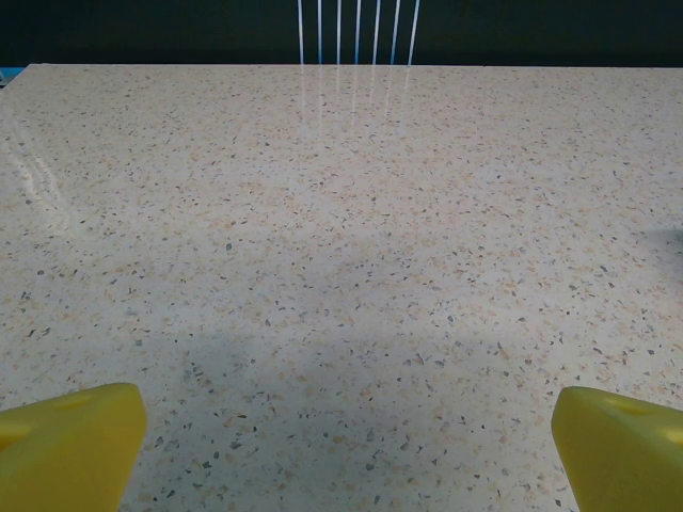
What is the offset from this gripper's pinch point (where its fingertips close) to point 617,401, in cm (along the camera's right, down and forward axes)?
(5.2, -0.6, -1.4)

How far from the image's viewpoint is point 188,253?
0.23 meters

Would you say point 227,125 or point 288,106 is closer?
point 227,125

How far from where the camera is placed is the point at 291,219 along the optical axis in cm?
25.4

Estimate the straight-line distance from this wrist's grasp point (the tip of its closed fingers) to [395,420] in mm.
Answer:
89

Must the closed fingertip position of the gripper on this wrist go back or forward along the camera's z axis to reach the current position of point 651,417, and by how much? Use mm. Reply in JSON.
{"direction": "back", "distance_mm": 20}

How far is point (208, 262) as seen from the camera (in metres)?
0.23

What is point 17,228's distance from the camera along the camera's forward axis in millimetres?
243

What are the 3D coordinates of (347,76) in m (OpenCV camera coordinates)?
(0.006, -0.168, 0.389)

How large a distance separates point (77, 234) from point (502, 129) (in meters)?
0.31

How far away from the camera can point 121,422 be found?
8.6 cm

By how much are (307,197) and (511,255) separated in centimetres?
12.8

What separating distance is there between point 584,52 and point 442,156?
0.27m

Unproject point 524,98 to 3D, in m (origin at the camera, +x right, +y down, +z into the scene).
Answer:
(0.164, -0.140, 0.369)

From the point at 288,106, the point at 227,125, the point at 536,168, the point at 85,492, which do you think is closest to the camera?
the point at 85,492

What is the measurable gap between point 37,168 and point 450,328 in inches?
11.48

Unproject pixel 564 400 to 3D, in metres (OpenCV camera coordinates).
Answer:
(0.048, 0.031, 0.089)

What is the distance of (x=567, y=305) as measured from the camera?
0.21 meters

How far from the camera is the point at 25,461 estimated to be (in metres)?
0.06

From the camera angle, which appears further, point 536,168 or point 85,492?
point 536,168

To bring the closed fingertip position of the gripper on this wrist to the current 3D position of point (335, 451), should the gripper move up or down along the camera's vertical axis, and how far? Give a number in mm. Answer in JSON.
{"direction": "down", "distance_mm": 43}

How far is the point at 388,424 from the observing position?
171mm

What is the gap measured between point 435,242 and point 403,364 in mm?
83

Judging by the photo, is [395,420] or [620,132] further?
[620,132]

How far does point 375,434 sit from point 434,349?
0.163 feet

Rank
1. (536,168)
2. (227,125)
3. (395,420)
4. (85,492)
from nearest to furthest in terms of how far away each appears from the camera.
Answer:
(85,492)
(395,420)
(536,168)
(227,125)

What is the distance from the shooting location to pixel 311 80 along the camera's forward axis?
0.38 meters
